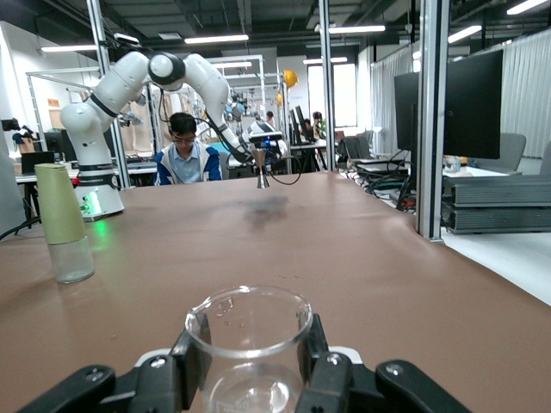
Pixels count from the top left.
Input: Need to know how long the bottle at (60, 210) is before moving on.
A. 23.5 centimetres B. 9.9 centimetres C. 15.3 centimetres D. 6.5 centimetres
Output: A. 23.5 centimetres
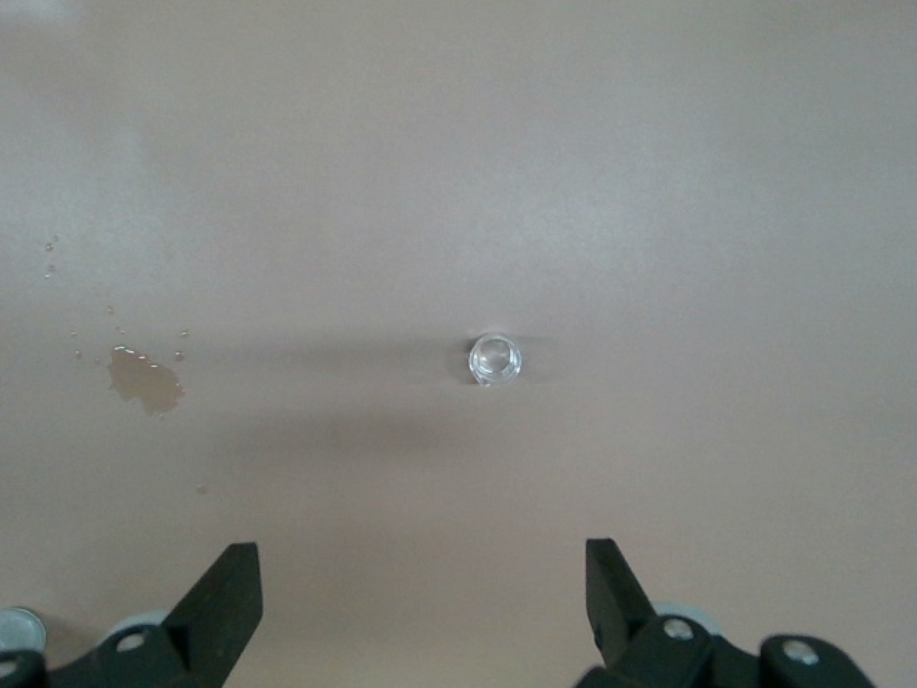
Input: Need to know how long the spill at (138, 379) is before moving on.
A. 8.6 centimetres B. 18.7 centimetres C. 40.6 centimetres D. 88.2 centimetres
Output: A. 8.6 centimetres
